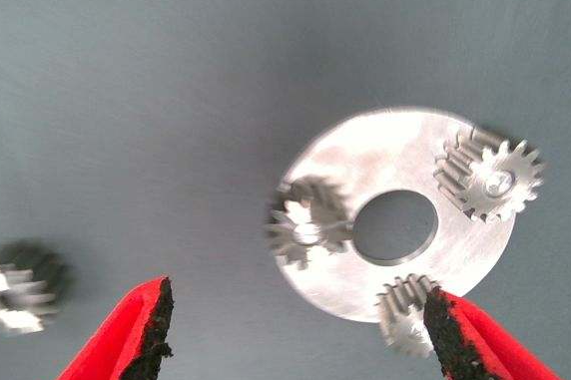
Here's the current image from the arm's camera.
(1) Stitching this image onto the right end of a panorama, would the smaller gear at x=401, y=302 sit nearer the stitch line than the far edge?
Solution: no
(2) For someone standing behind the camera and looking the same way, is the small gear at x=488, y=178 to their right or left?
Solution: right
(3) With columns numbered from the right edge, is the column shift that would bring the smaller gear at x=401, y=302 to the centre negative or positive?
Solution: positive
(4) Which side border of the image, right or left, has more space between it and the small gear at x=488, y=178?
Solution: left
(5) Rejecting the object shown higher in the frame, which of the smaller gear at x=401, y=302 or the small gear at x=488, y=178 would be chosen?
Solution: the smaller gear
